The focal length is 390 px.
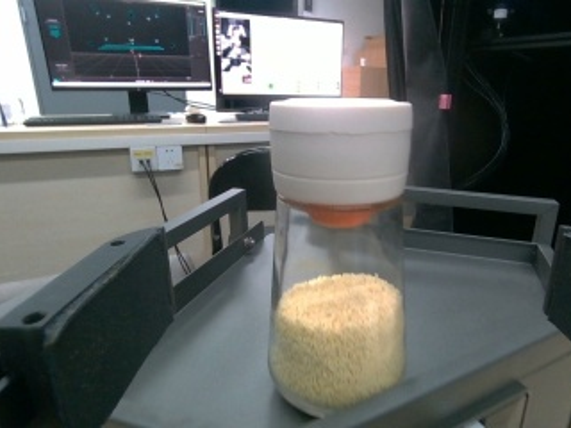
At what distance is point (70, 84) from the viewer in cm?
159.8

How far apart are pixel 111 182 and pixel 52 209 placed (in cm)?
20.7

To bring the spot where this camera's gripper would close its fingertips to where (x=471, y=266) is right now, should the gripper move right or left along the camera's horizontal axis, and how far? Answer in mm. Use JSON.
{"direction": "right", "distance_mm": 141}

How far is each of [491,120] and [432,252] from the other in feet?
4.21

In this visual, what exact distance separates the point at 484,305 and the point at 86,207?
1.44 m

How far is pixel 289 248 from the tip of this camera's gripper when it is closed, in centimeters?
5.9

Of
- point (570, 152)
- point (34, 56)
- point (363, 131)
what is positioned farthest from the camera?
point (34, 56)

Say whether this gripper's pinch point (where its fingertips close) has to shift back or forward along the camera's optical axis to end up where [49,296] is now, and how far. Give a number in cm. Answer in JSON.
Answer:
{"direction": "back", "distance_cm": 4.5}

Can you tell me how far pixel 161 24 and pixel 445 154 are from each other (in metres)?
1.28

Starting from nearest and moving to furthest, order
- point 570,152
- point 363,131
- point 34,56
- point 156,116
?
1. point 363,131
2. point 570,152
3. point 156,116
4. point 34,56

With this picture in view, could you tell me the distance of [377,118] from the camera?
5.46 inches

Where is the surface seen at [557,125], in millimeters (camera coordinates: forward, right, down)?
(1216, 911, -296)

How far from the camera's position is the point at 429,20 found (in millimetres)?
1381

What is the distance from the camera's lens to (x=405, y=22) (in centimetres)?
142.7

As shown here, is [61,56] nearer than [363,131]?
No

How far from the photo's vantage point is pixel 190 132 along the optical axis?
1477mm

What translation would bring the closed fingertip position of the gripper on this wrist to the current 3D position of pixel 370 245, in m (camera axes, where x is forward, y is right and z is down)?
(0.046, 0.016, 0.005)

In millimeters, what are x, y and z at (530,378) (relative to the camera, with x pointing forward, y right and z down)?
(192, 129, 87)

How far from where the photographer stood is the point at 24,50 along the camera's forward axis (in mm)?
2752

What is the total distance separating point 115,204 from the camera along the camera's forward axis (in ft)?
4.81

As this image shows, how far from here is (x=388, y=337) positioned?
0.548 feet

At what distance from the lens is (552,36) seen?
1126mm

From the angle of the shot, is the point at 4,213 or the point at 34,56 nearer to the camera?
the point at 4,213

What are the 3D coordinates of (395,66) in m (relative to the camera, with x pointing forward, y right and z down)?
(1.772, 0.515, -0.688)

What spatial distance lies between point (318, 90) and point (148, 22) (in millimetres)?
782

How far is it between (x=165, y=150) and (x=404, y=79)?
105.4 cm
